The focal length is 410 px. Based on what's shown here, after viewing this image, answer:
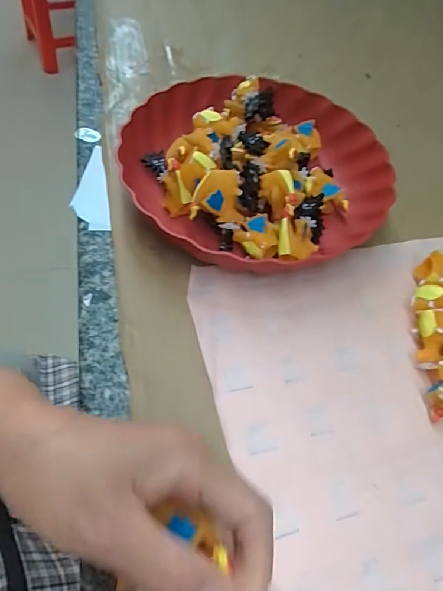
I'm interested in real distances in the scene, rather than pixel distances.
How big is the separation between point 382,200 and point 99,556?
1.111 feet

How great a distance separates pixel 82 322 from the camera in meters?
0.322

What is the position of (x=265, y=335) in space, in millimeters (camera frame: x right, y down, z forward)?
(34, 32, 322)

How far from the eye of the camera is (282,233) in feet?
1.091

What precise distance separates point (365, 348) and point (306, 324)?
4.9 cm

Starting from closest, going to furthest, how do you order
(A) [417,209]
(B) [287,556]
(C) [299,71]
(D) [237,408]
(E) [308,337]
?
(B) [287,556] < (D) [237,408] < (E) [308,337] < (C) [299,71] < (A) [417,209]

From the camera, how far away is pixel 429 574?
0.244 m

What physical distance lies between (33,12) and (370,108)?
186.6cm

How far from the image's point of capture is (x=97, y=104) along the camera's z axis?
477 millimetres

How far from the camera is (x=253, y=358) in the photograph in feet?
1.019

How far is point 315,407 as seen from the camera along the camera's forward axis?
0.962 feet

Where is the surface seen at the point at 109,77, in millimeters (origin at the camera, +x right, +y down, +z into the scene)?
(-133, -259, 492)

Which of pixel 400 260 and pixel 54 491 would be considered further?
pixel 400 260

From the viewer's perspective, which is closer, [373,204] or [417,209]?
[373,204]

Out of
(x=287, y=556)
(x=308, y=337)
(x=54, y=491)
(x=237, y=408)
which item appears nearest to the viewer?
(x=54, y=491)

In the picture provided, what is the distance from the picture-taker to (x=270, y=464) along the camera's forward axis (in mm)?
269

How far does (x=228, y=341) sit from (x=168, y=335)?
0.047m

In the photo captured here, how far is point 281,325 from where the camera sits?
32.8 cm

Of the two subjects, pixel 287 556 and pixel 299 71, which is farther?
pixel 299 71

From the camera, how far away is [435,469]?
279mm

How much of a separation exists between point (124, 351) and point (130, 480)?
0.155 metres

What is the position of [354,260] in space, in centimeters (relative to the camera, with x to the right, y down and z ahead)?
(12.1, -3.2, 37.7)

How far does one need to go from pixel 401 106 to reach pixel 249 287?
0.609 metres
